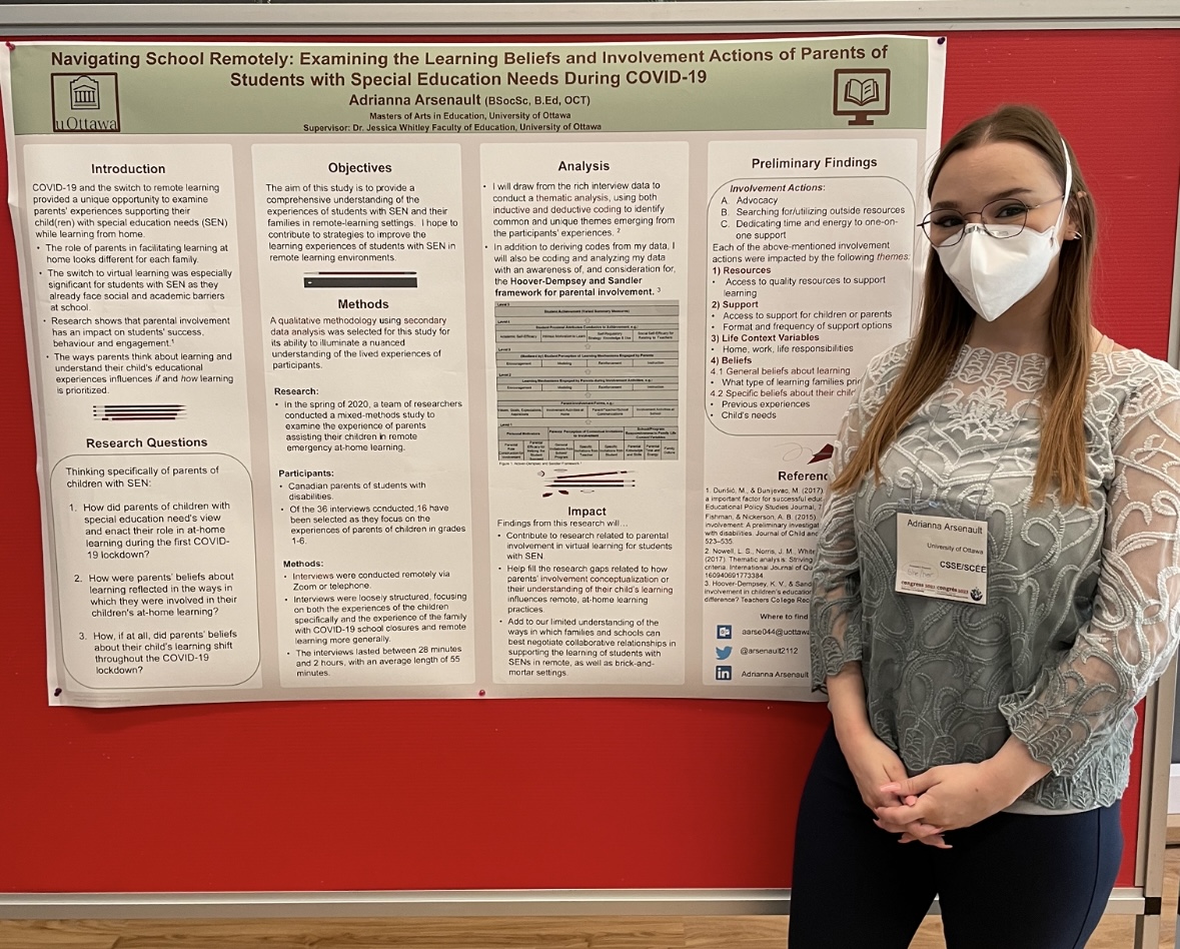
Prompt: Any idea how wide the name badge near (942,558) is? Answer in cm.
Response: 10.3 centimetres

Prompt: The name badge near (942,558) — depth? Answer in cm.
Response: 116.6 centimetres

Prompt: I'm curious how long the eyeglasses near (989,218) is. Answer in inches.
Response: 6.0 inches

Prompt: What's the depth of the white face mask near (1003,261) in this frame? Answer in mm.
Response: 1161 millimetres

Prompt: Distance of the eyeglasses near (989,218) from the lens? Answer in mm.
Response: 1174 millimetres

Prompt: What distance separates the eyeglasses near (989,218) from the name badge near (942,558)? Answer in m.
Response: 0.358 metres

